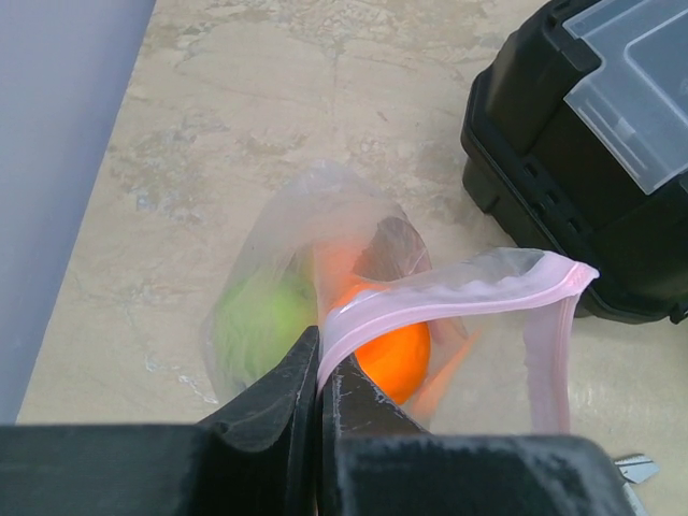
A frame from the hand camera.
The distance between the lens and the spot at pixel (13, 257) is 0.416 m.
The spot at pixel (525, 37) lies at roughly 0.270 m from the camera.
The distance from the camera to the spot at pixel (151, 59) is 0.514 m.
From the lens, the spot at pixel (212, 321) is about 0.421 m away.
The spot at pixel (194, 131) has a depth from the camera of 0.486 m.
